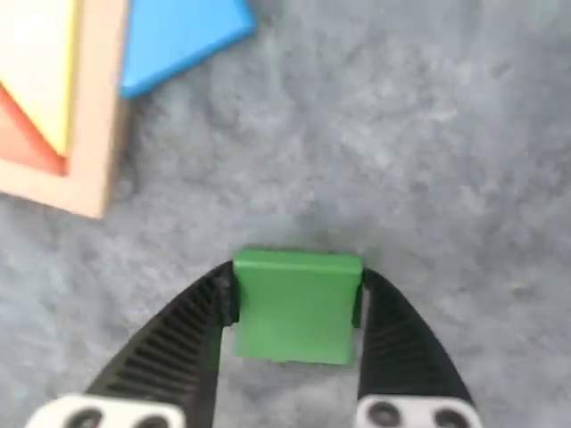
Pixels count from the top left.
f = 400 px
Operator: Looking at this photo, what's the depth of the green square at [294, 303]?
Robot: roughly 0.112 m
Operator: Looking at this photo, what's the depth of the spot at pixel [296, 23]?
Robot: roughly 0.088 m
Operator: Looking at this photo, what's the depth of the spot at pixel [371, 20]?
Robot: roughly 0.087 m
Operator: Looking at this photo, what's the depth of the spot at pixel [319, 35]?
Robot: roughly 0.089 m
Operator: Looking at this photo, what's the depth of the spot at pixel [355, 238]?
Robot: roughly 0.112 m
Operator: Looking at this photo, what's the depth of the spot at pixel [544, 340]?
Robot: roughly 0.125 m
